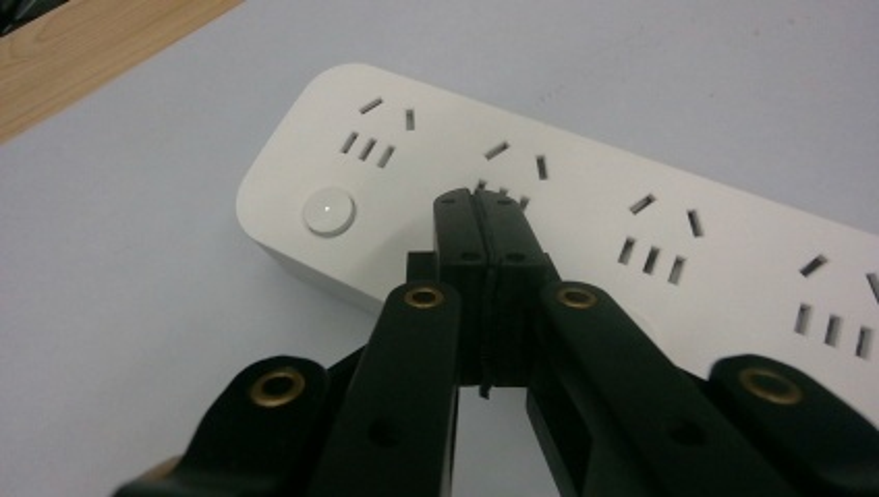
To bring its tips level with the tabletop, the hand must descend 0.04 metres.
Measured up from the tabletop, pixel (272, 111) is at 0.00 metres.
